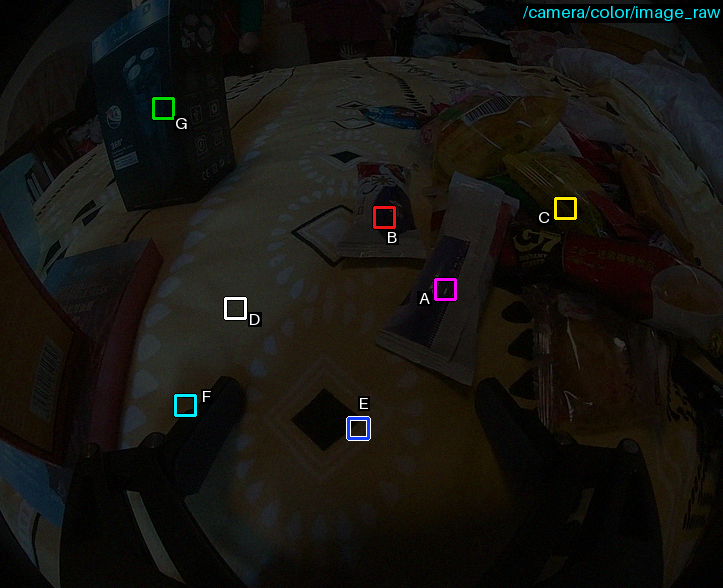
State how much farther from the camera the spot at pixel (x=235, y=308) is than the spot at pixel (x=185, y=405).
2.8 centimeters
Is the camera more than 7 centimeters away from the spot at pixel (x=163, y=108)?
Yes
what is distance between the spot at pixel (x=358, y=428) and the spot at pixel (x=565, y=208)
14.6 centimeters
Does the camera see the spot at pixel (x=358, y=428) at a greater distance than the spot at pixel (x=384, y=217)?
No
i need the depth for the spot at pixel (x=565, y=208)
11.2 centimeters
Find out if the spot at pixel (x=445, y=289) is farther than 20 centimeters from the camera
No
